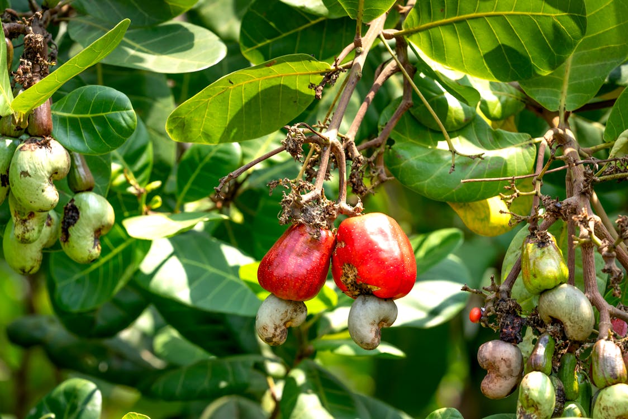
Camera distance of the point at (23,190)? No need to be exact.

773 mm

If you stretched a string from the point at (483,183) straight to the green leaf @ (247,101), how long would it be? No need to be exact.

201 mm

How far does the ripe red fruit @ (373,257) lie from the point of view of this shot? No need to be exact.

731 mm

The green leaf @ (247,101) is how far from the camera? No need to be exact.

848 mm

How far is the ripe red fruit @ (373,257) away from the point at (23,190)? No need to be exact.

254 mm

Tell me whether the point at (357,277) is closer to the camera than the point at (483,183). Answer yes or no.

yes

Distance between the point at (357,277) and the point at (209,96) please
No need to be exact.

195 mm

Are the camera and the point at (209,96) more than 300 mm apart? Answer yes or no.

yes

